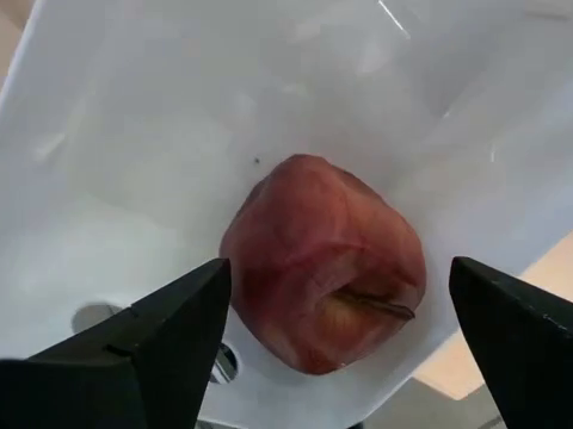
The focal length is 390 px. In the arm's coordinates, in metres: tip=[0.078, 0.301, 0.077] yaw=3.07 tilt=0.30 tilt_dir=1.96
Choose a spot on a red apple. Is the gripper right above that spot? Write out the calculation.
Red apple: pixel (321, 246)
Spot straight below the gripper: (348, 269)
Error right in the picture ≈ -0.007 m
Error up in the picture ≈ 0.006 m
Picture right, in the arm's axes = (cos(yaw), sin(yaw)) = (cos(3.07), sin(3.07)) = (-0.997, 0.072)
Picture up, in the arm's axes = (-sin(yaw), cos(yaw)) = (-0.072, -0.997)
Move = error right · picture right + error up · picture up = -0.007 · (-0.997, 0.072) + 0.006 · (-0.072, -0.997) = (0.007, -0.006) m
Goal = tip + move = (0.078, 0.301) + (0.007, -0.006) = (0.085, 0.295) m
Distance to move = √(0.007² + (-0.006)²) = 0.009 m
Lined up (within 0.02 m)? 0.009 < 0.02, so yes
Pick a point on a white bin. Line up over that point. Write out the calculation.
White bin: pixel (494, 105)
Spot straight below the gripper: (348, 269)
Error right in the picture ≈ 0.072 m
Error up in the picture ≈ 0.023 m
Picture right, in the arm's axes = (cos(yaw), sin(yaw)) = (cos(3.07), sin(3.07)) = (-0.997, 0.072)
Picture up, in the arm's axes = (-sin(yaw), cos(yaw)) = (-0.072, -0.997)
Move = error right · picture right + error up · picture up = 0.072 · (-0.997, 0.072) + 0.023 · (-0.072, -0.997) = (-0.073, -0.018) m
Goal = tip + move = (0.078, 0.301) + (-0.073, -0.018) = (0.005, 0.283) m
Distance to move = √((-0.073)² + (-0.018)²) = 0.075 m
Lined up before the move (within 0.02 m)? 0.075 ≥ 0.02, so no
